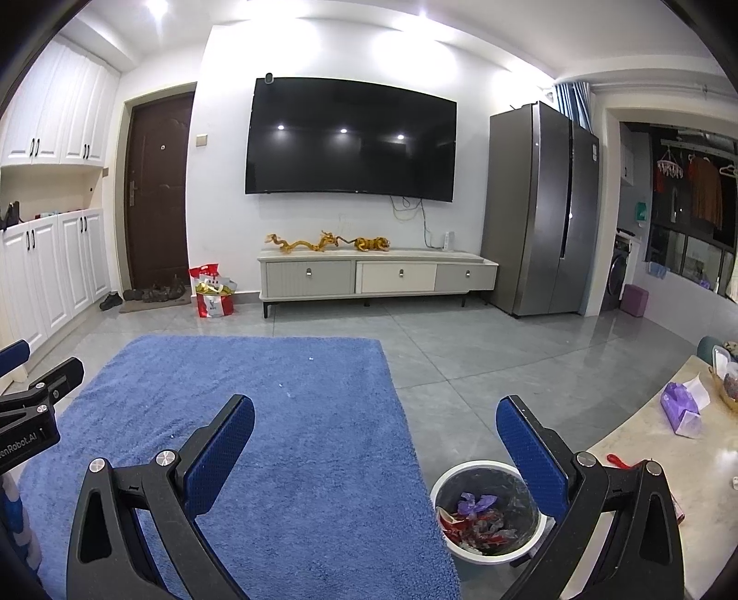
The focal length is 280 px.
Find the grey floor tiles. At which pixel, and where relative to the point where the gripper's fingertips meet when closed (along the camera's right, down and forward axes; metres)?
(508,360), offset (0.745, 0.222, 1.337)

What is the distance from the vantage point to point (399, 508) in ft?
0.793

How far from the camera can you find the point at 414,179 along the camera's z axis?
1.949 metres

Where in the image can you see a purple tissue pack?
(683, 406)

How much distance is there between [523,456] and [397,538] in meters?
0.211

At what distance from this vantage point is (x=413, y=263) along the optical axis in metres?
1.970

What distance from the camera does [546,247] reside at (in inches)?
73.53

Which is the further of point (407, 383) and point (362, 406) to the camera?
point (407, 383)

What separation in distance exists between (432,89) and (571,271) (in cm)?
193.7

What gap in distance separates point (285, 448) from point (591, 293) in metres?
2.911

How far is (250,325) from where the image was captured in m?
1.689

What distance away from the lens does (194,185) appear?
1573 mm

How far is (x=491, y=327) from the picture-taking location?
6.186 feet

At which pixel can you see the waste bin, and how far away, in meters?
(443, 480), 0.485 meters

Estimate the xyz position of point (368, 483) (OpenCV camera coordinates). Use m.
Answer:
(-0.008, 0.185, 0.273)

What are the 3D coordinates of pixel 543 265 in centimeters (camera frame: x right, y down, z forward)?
(130.5, -38.5, 191.7)

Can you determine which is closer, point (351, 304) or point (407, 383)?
point (407, 383)

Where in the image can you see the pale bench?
(646, 443)

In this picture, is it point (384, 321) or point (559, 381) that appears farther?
point (384, 321)

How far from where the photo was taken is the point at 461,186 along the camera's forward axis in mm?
2130

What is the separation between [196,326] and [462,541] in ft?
6.102
